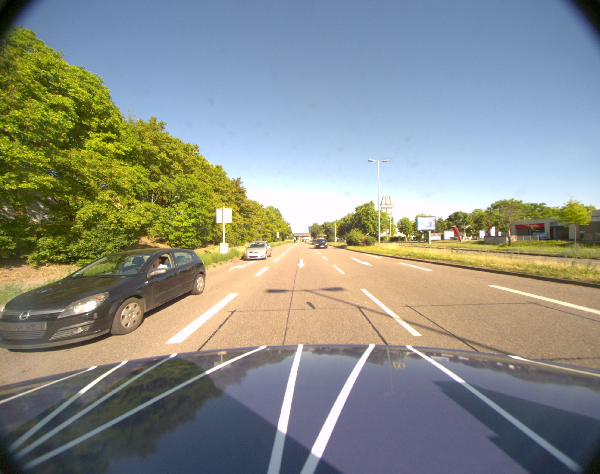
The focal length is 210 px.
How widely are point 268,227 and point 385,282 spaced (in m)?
57.5

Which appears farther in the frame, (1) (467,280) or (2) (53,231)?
(2) (53,231)

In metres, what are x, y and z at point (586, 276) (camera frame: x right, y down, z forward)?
(8.58, 1.11, 6.33)

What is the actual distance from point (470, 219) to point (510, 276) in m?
56.8

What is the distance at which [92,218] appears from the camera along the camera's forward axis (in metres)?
9.36

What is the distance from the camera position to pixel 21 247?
7747mm

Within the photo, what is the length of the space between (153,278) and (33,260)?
820 cm

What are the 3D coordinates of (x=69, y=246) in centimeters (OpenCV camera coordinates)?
(-1006, 32, 914)

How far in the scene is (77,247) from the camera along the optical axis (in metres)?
9.28

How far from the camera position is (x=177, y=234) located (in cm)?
1780

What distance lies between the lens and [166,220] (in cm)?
1723

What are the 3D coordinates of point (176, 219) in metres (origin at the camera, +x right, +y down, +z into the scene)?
(-10.41, -1.65, 17.67)

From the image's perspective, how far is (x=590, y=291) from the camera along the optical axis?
5717mm

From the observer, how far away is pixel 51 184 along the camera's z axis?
690 centimetres

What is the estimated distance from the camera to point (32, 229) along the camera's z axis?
26.5 ft

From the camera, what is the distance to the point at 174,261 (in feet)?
18.0

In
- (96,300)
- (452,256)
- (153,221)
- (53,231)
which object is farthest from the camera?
(153,221)

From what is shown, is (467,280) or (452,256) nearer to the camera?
(467,280)

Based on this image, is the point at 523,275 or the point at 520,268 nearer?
the point at 523,275

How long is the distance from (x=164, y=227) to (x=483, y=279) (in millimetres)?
20607

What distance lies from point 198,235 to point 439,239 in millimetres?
55192

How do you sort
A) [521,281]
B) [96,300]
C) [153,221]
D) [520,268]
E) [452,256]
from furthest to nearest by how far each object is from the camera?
[153,221] → [452,256] → [520,268] → [521,281] → [96,300]

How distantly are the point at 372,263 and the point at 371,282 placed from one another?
18.9 feet
